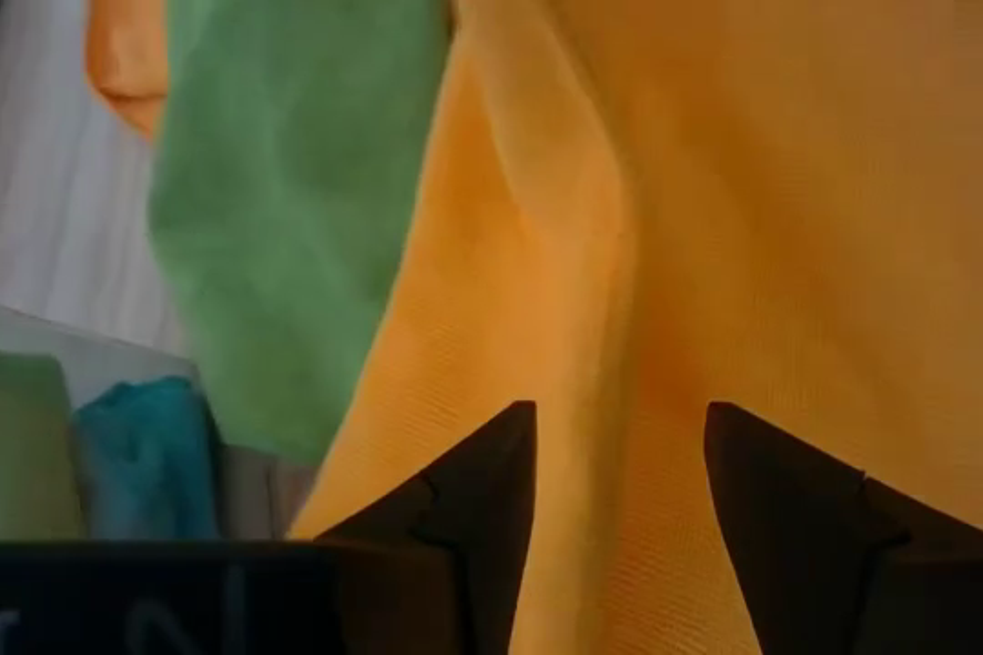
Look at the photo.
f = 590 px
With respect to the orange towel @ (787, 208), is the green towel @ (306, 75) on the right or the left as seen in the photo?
left
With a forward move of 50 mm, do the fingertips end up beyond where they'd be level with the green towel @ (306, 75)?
no
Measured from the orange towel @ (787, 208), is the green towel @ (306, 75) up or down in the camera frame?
up
